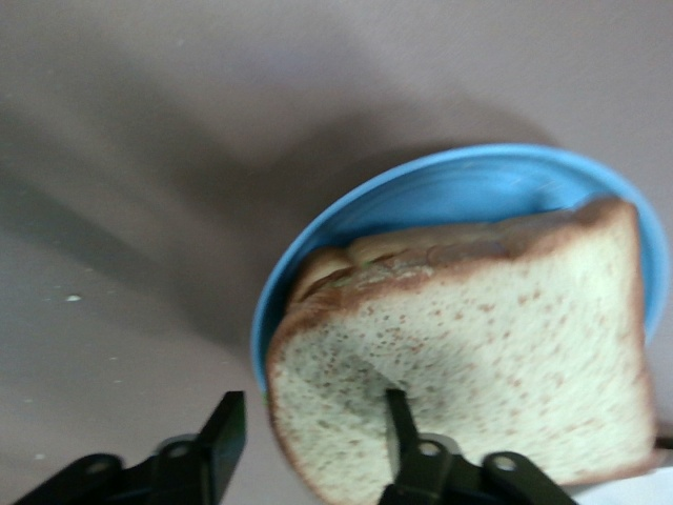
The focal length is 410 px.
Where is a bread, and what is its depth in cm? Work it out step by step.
Location: (506, 325)
Edge pixels: (267, 372), (643, 336)
Size in pixels = √((643 − 267)² + (372 − 336)²) = 378 px
Physical size ≈ 13.9 cm
Depth = focal length × physical size / size in pixels = 410 × 13.9 / 378 = 15.1 cm
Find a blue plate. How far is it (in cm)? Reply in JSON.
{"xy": [498, 181], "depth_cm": 17.6}
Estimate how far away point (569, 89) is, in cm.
16.7
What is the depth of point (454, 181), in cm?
17.4
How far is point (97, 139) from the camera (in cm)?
16.0
